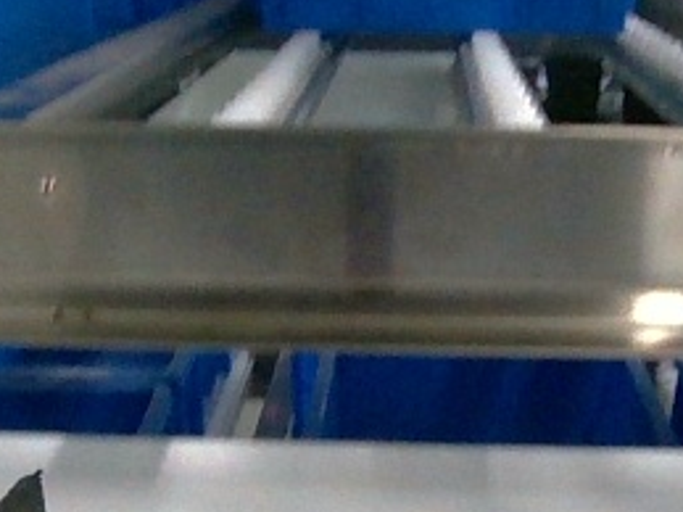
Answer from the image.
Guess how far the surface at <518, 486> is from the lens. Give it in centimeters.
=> 49.7 centimeters
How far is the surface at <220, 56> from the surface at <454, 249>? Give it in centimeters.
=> 47.0 centimeters
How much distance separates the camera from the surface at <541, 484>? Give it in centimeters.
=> 49.8 centimeters
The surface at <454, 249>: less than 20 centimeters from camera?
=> No
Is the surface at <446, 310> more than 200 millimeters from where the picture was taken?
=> Yes
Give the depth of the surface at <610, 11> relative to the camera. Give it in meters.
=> 0.916 meters
